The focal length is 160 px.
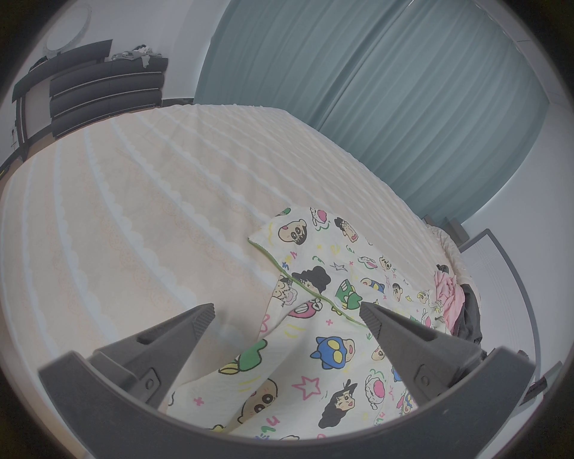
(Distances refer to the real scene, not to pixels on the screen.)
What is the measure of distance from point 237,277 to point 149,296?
93 millimetres

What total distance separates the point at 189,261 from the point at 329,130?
141.8cm

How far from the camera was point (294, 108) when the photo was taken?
1.139 metres

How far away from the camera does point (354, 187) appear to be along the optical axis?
53.4cm

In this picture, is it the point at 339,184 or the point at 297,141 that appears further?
the point at 297,141

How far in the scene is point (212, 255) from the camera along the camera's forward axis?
0.166m

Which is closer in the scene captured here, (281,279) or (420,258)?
(281,279)

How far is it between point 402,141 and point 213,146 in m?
1.386

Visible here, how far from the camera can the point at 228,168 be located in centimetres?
27.2

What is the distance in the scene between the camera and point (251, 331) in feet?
0.446

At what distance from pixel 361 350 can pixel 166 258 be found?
0.888ft

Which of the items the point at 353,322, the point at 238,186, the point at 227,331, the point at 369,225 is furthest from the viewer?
the point at 369,225

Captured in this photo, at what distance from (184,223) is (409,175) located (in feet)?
5.135

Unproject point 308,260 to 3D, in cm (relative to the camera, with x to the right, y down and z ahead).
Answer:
(3.4, 4.6, 22.6)

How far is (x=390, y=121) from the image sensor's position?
918 millimetres

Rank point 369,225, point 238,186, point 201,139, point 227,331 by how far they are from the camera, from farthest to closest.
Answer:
point 369,225 → point 201,139 → point 238,186 → point 227,331

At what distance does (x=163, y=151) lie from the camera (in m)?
0.223

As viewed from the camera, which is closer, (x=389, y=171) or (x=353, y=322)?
(x=353, y=322)

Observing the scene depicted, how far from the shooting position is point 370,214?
457mm

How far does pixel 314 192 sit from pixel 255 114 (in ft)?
1.760

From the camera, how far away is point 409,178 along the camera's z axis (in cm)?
108.9

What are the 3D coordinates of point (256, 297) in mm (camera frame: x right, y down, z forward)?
(-32, 75, 161)

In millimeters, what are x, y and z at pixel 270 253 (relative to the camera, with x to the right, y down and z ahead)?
(-21, 32, 201)
